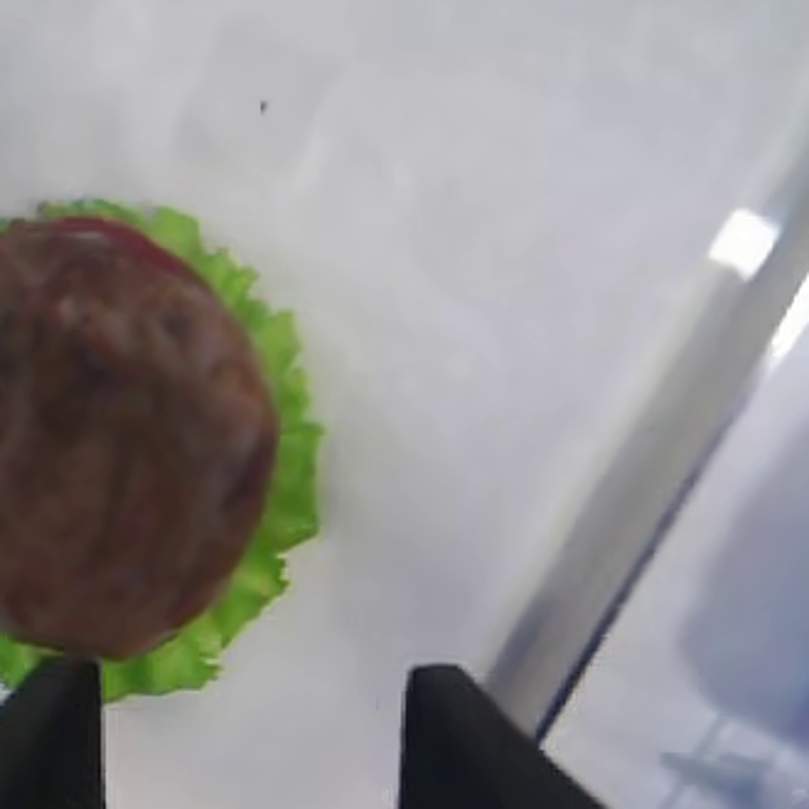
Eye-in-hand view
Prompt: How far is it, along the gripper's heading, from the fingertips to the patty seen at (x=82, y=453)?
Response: 0.147 m.

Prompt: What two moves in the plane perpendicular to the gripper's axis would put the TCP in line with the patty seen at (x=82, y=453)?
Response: 0.040 m left / 0.025 m down.

